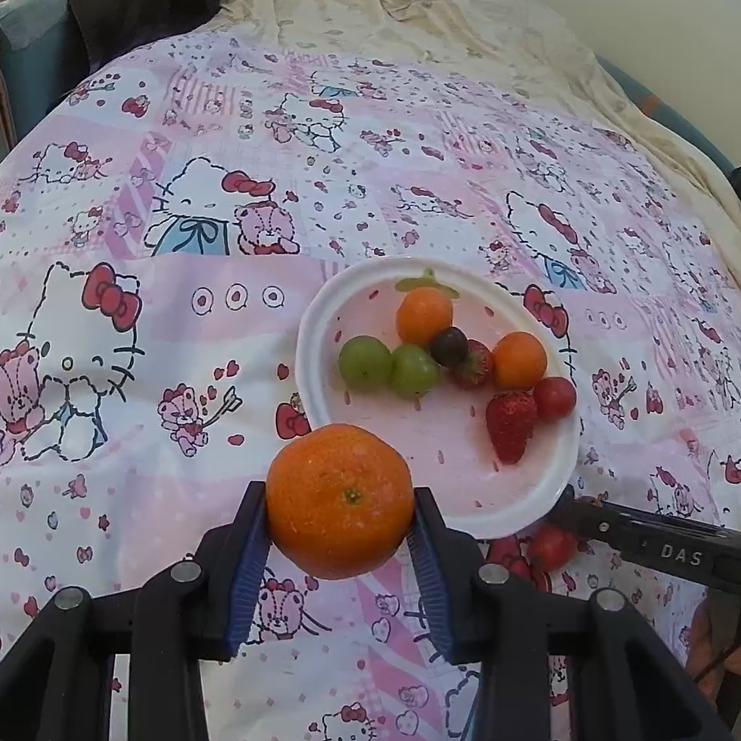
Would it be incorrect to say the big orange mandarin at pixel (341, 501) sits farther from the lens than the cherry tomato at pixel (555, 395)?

yes

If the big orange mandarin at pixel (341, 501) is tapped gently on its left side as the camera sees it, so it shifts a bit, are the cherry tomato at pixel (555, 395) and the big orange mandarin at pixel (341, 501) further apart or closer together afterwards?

closer together

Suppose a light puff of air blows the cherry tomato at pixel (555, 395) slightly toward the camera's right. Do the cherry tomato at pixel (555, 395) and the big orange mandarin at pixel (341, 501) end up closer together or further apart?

further apart

